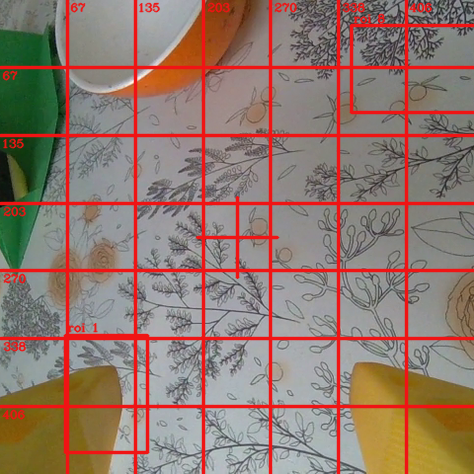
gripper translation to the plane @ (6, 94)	left: 7.0 inches, up: 1.8 inches and forward: 10.1 inches
